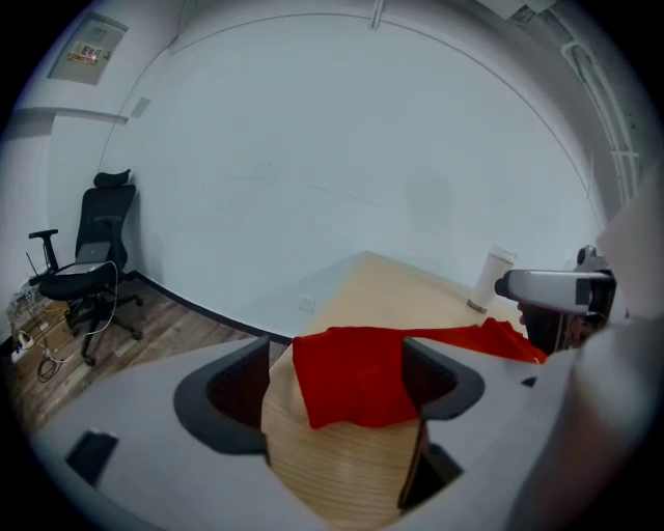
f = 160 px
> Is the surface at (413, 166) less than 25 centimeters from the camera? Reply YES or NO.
NO
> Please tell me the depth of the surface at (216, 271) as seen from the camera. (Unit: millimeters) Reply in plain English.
The surface at (216, 271) has a depth from the camera of 812 millimeters.
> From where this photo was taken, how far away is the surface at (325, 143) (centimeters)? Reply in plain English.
The camera is separated from the surface at (325, 143) by 57.5 centimeters.
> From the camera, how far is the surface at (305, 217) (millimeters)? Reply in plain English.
Looking through the camera, the surface at (305, 217) is about 687 millimeters away.
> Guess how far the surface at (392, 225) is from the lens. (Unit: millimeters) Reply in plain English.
Looking through the camera, the surface at (392, 225) is about 677 millimeters away.
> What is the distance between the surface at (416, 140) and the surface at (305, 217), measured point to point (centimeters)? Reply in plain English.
The distance of the surface at (416, 140) from the surface at (305, 217) is about 61.8 centimeters.
